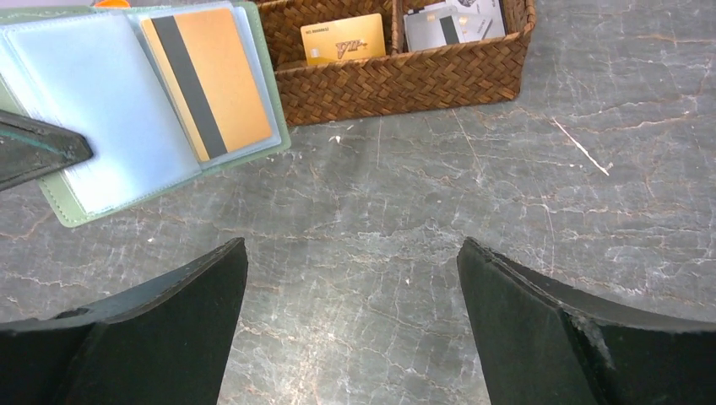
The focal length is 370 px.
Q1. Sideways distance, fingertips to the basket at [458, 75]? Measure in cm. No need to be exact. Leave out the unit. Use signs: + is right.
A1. 9

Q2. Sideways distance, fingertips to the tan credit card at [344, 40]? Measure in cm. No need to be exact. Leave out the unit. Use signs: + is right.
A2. -1

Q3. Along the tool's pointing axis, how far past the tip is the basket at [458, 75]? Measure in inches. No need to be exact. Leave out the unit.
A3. 8

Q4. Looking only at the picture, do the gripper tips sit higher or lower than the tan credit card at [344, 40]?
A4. lower

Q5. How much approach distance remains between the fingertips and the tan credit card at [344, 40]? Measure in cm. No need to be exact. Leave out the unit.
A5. 29

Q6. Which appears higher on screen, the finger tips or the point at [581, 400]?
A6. the finger tips

